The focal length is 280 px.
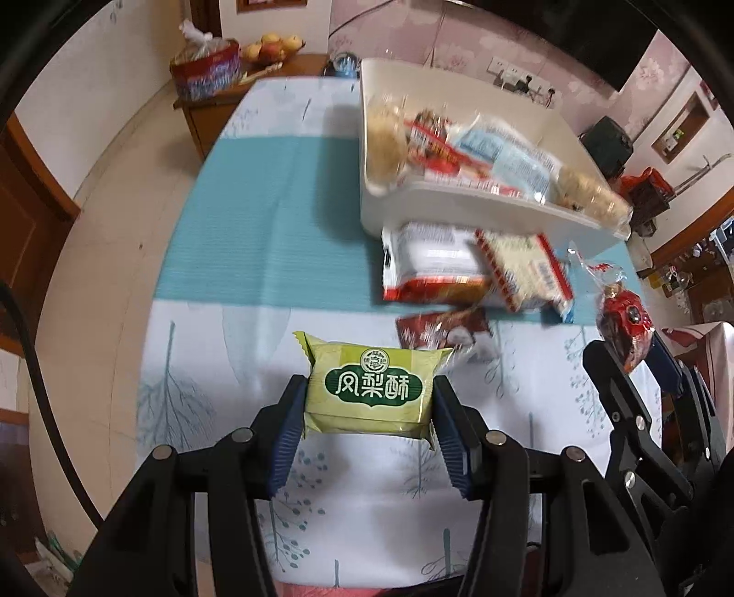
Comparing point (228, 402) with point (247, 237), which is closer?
point (228, 402)

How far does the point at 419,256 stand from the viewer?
0.200m

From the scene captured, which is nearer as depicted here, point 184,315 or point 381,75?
point 184,315

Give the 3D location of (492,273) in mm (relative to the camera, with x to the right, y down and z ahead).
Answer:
(98, -29, 200)

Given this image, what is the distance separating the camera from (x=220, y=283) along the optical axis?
0.714 feet

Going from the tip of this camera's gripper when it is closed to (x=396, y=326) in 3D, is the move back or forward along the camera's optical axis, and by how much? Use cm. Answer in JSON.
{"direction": "forward", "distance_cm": 8.9}

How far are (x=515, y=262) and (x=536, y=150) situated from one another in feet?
0.608

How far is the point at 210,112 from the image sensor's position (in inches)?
27.06

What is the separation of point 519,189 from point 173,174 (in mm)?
1505

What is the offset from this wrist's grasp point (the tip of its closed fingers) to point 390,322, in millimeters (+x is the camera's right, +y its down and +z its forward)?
(21, -26, 92)

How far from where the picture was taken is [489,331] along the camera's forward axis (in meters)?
0.223

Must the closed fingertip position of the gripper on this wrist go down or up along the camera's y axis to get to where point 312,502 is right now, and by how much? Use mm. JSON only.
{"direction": "down", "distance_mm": 103}

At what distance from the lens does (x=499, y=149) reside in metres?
0.247

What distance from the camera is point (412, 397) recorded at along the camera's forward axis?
9.9 cm

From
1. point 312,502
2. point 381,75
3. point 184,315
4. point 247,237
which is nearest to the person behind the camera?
point 312,502

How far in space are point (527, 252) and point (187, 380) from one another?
0.952 ft

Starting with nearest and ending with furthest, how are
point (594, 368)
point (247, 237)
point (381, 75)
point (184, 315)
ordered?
point (594, 368), point (184, 315), point (247, 237), point (381, 75)

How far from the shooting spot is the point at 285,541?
0.500 feet

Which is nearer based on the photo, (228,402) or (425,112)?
(228,402)

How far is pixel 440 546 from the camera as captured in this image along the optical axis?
0.161 metres

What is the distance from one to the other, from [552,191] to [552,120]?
19.6 centimetres

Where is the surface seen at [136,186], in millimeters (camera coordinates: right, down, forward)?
(-1212, -661, 1019)

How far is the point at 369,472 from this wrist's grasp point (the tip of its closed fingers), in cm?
9.6

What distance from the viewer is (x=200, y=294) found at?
0.696 feet

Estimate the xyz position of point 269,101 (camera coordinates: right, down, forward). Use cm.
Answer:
(-14.3, -31.6, 32.2)

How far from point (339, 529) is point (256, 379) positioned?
13.0cm
